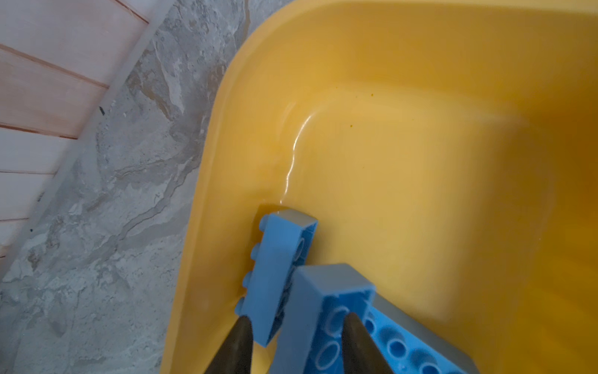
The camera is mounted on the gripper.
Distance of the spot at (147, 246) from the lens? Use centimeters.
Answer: About 20.1 centimeters
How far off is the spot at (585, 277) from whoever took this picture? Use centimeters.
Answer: About 9.8 centimeters
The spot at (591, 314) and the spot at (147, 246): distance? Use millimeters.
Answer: About 255 millimeters
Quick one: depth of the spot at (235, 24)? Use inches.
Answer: About 6.8 inches
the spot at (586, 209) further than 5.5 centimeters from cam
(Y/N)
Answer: Y
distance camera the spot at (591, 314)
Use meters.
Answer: About 0.094 meters
